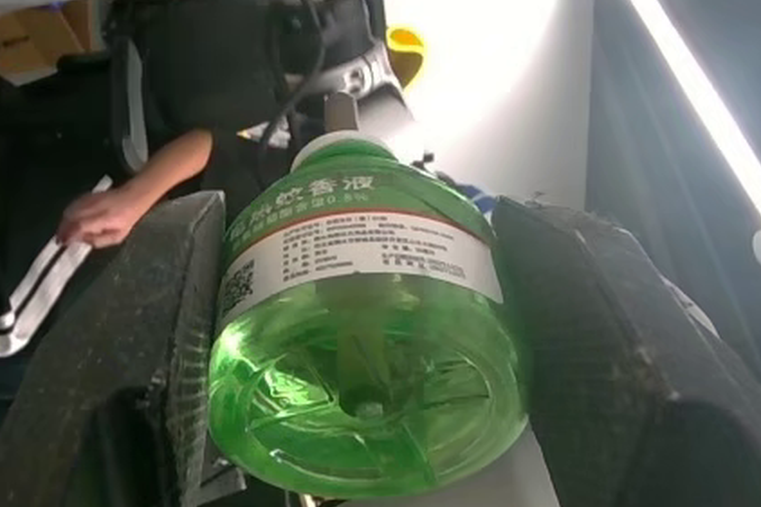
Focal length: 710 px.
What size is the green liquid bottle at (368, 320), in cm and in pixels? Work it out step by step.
Actual size: about 5.5 cm
Endpoints: (368, 139), (368, 495)
Size in the image = 495 - 139 = 356 px
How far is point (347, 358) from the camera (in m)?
0.085
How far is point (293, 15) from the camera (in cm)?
37.1
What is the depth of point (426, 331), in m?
0.082
